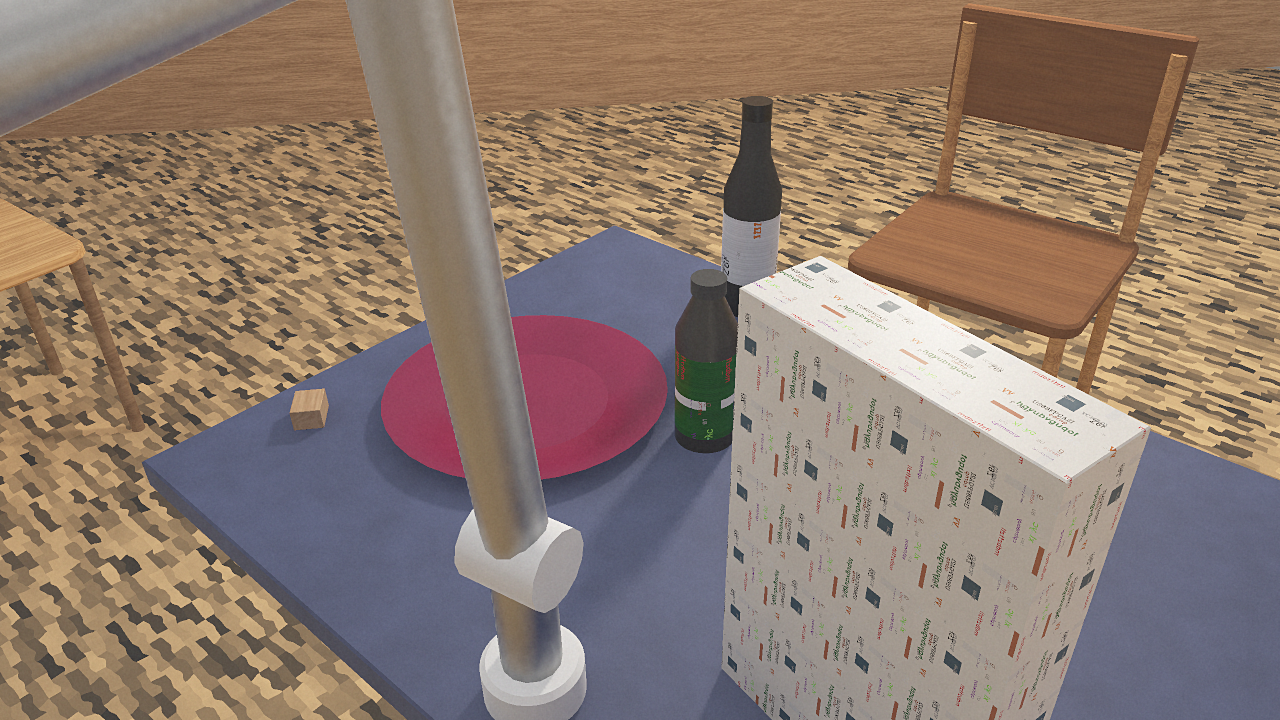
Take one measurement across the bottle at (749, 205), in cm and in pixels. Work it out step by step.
Actual span ≈ 5.8 cm
Edge pixels: (723, 205), (780, 207)
Span in pixels = sqrt((780 - 723)^2 + (207 - 205)^2) = 57 px
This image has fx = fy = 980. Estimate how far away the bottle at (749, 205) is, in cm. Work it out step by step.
Depth = focal length * actual span / span in pixels = 980 * 5.8 / 57 = 99.7 cm
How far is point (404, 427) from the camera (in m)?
0.885
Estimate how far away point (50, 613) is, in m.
1.759
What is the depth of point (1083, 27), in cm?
178.7
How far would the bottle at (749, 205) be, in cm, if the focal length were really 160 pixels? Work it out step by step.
Depth = focal length * actual span / span in pixels = 160 * 5.8 / 57 = 16.3 cm
